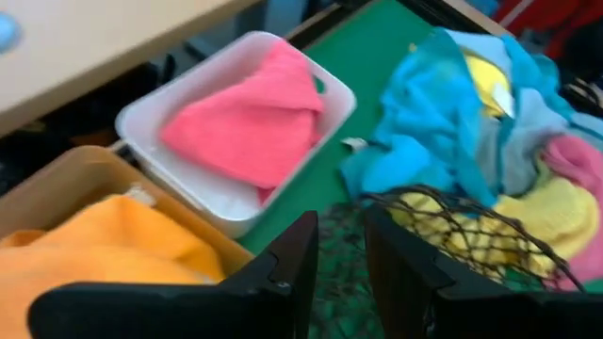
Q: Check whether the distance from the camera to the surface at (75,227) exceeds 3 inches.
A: Yes.
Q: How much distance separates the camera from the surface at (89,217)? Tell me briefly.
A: It's 8.2 inches away.
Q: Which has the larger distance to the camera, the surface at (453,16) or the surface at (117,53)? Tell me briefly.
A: The surface at (453,16) sits farther back.
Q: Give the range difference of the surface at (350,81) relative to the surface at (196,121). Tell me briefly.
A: The surface at (350,81) is 7.2 inches farther back.
